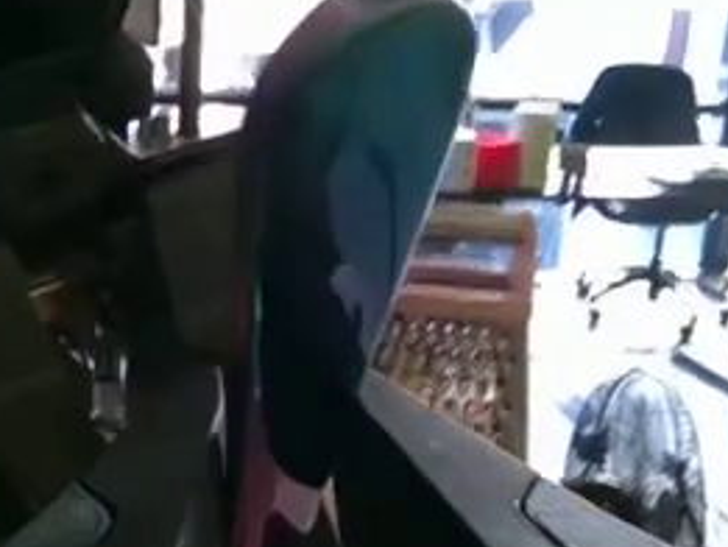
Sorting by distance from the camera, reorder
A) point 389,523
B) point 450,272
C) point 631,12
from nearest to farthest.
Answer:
point 389,523
point 450,272
point 631,12

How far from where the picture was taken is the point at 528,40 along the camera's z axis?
421.6 cm

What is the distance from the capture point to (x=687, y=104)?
12.959 feet

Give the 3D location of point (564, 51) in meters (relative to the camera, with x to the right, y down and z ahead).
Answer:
(0.885, -1.011, 4.288)

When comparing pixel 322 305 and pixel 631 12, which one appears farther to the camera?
pixel 631 12

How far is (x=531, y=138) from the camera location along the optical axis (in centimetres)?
261.8

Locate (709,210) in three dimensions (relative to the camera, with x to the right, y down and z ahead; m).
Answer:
(1.059, -0.202, 3.058)

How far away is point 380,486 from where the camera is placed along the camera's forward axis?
0.09 metres

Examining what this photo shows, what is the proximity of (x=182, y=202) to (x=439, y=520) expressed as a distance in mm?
89

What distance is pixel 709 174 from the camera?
2.88m

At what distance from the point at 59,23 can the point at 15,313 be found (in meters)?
0.05

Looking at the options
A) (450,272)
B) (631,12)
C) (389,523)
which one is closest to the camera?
(389,523)

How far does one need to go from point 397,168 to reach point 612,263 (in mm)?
4561

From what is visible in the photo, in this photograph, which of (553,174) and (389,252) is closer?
(389,252)

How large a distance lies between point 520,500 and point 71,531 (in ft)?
0.11

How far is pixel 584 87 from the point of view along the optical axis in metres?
4.37

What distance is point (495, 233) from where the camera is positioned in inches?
26.09

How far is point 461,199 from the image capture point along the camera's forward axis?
2570 millimetres

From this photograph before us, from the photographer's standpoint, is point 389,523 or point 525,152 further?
point 525,152

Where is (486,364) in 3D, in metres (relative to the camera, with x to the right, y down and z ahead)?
(0.081, 0.062, 0.656)

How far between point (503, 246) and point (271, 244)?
59.2cm

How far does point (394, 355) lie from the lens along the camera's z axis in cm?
64.9

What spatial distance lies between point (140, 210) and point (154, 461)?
0.264ft
